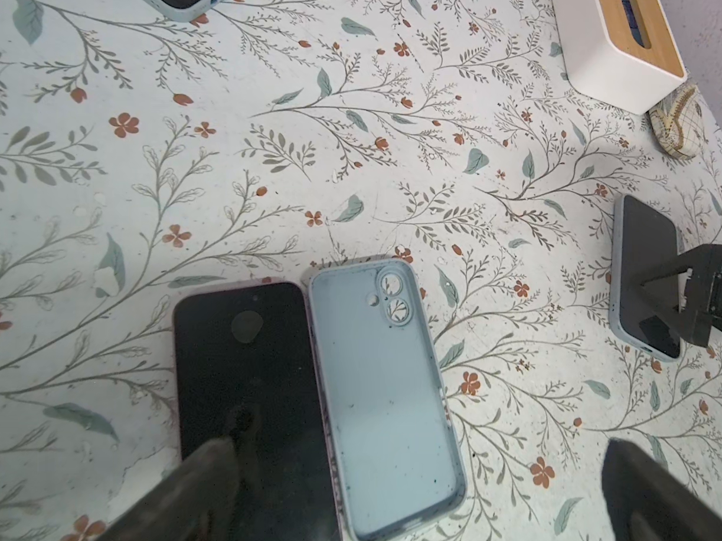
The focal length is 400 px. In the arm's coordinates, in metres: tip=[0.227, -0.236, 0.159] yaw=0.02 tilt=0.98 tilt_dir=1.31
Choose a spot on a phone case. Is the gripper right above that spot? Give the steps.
Phone case: at (388, 418)
Going straight down, the gripper lands at: (311, 455)
Error right in the picture ≈ 0.045 m
Error up in the picture ≈ 0.018 m
Picture right, in the arm's axes = (cos(yaw), sin(yaw)) = (cos(0.02), sin(0.02)) = (1.000, 0.020)
Picture up, in the arm's axes = (-sin(yaw), cos(yaw)) = (-0.020, 1.000)
Move = error right × picture right + error up × picture up = 0.045 × (1.000, 0.020) + 0.018 × (-0.020, 1.000) = (0.045, 0.019) m
Goal = tip + move = (0.227, -0.236) + (0.045, 0.019) = (0.272, -0.217) m
Distance to move = √(0.045² + 0.019²) = 0.049 m
Lined up (within 0.02 m)? 0.049 ≥ 0.02, so no
